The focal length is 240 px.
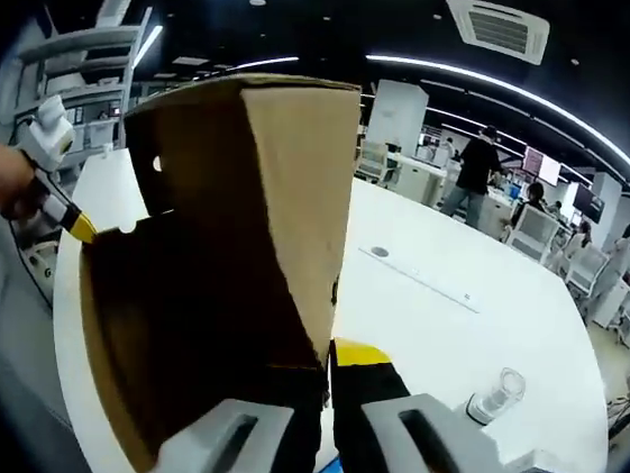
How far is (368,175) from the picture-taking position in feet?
11.016

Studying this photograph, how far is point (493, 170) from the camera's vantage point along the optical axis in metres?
1.966

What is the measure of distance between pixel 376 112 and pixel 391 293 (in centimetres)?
577.8

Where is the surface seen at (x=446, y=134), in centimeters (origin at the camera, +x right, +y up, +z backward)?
(332.9, 263.5, -497.0)

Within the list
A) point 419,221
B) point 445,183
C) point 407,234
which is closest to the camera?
point 407,234

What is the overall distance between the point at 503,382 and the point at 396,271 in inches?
13.46

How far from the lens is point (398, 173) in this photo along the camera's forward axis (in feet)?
10.534

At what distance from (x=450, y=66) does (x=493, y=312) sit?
4.200m

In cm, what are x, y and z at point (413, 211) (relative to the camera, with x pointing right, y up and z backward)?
(36.6, 9.3, -82.2)

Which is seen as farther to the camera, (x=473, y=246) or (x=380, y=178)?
(x=380, y=178)

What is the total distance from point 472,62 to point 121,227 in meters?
4.259

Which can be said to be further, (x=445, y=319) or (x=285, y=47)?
(x=285, y=47)

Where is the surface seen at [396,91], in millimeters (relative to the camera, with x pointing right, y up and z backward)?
(1924, 3489, -4659)

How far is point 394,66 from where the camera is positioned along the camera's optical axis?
3.815 metres

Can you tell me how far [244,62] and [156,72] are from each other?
2.524 metres

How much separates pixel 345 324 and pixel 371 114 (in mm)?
5920

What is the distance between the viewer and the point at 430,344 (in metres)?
0.281

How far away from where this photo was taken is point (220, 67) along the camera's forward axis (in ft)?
16.123

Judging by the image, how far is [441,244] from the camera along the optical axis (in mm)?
606

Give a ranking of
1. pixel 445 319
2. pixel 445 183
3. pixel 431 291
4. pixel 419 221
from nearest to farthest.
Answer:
pixel 445 319 < pixel 431 291 < pixel 419 221 < pixel 445 183

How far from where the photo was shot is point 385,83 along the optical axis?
4686 mm

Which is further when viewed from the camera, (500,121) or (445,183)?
(500,121)

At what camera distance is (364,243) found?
52.5 cm
